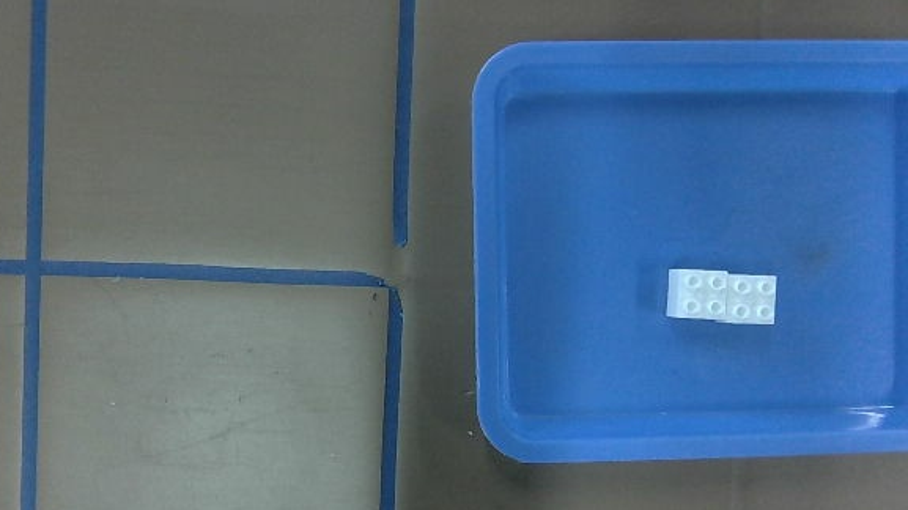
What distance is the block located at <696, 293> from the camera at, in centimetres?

47.6 centimetres

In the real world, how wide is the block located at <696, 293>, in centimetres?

3.7 centimetres

